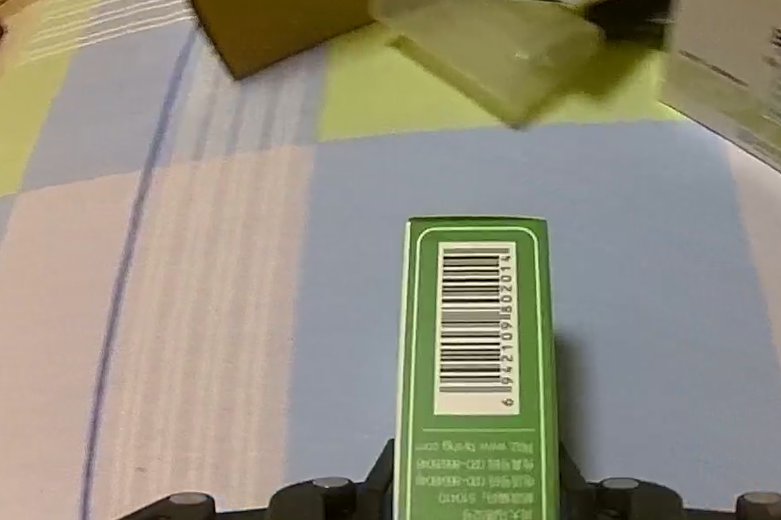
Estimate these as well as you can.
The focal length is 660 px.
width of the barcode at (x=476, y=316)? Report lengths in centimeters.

Looks like 1.5 cm.

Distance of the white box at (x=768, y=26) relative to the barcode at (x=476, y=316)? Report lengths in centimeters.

~12.7 cm

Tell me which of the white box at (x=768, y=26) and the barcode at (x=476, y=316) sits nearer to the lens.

Pretty sure it's the barcode.

